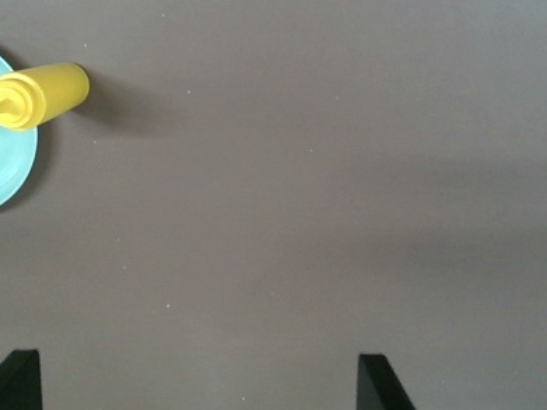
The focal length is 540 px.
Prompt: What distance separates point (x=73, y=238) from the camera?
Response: 59.5 centimetres

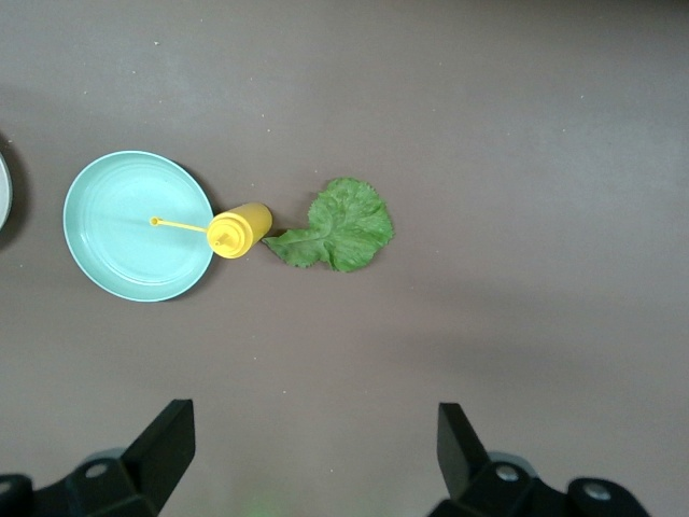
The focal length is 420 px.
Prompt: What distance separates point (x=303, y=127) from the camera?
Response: 53.7 centimetres

